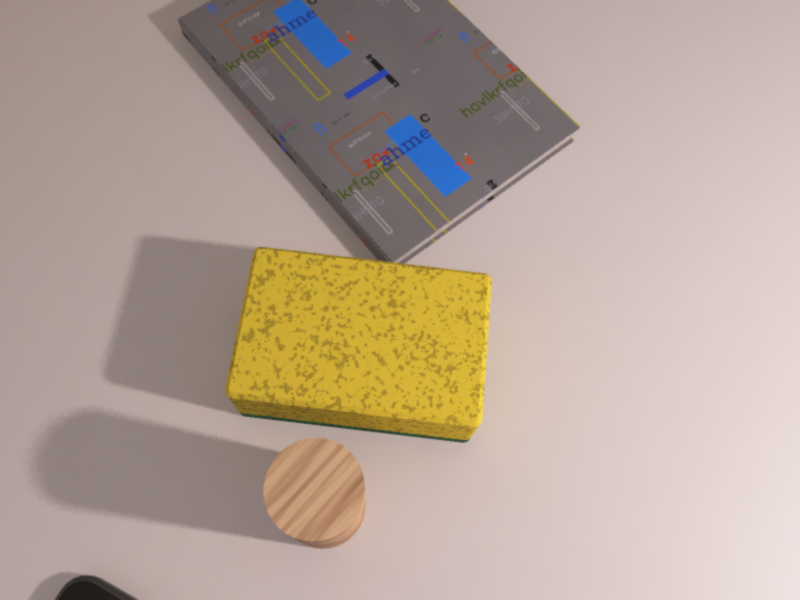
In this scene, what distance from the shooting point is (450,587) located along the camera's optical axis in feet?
1.00

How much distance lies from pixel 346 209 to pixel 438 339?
0.299ft

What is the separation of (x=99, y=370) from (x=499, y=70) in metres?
0.26

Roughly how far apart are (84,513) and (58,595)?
0.03m

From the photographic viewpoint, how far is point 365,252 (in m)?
0.36

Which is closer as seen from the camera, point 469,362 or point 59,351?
point 469,362

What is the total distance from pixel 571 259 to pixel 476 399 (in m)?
0.11

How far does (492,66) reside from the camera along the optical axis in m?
0.39

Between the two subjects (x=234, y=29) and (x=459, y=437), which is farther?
(x=234, y=29)

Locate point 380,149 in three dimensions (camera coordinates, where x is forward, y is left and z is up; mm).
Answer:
(370, 10, 78)

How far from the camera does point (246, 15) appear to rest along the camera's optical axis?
39.8cm

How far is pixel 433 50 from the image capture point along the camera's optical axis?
0.40 metres

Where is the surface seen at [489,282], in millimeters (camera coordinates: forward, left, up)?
(317, -40, 8)

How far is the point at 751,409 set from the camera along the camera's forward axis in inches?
13.38

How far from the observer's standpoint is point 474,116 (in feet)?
1.25

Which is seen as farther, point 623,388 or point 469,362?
point 623,388

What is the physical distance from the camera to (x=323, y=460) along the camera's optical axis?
262 millimetres
